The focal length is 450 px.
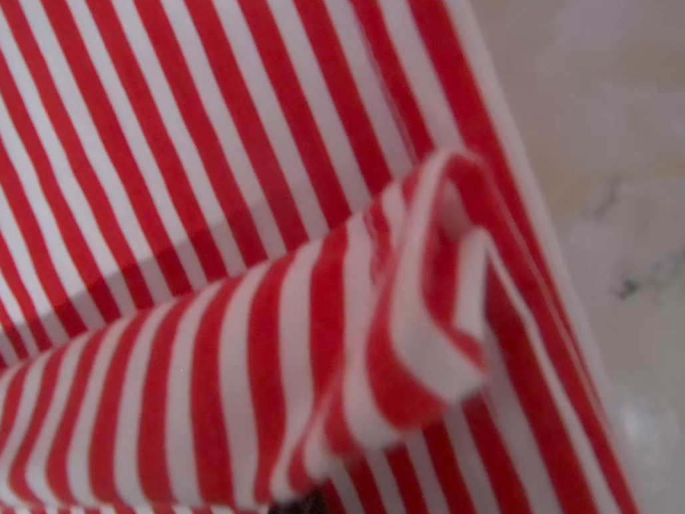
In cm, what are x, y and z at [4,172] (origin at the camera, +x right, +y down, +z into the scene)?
(-7.5, -1.7, 9.2)

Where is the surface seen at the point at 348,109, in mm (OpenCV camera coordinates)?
(1, -25, 81)

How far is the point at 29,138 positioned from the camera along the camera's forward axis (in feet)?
0.294

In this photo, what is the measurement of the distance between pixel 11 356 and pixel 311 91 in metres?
0.093

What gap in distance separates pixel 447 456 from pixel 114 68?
0.096 meters

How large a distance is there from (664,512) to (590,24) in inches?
3.23

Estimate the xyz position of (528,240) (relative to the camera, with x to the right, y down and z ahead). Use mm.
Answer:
(31, -3, 81)

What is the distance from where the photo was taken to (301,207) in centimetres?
8.6

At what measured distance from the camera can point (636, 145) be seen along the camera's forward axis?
0.079 metres

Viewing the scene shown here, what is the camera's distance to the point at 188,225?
9.0cm

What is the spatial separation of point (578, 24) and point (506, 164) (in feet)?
0.076

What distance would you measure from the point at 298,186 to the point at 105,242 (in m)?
0.045

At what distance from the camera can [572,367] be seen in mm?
83

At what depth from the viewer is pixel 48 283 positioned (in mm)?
96

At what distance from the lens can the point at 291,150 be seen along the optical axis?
0.275ft

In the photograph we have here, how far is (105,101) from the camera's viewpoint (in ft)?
0.283

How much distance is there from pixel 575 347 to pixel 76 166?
102 mm

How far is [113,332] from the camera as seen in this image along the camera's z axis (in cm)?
9.3
